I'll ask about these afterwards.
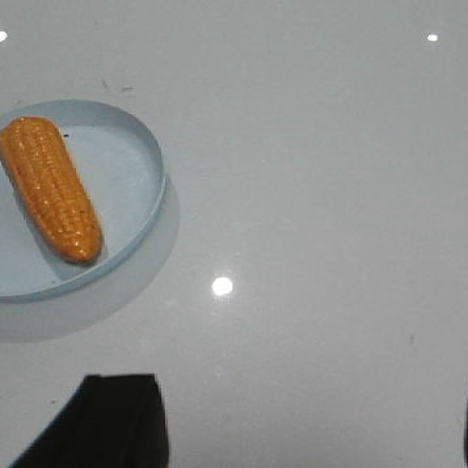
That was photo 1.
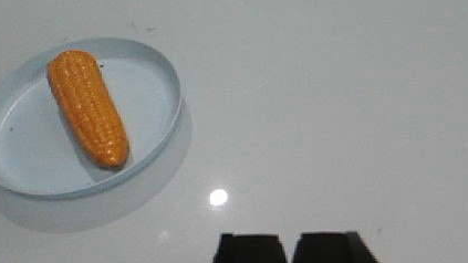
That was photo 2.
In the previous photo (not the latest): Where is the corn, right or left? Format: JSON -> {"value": "left"}
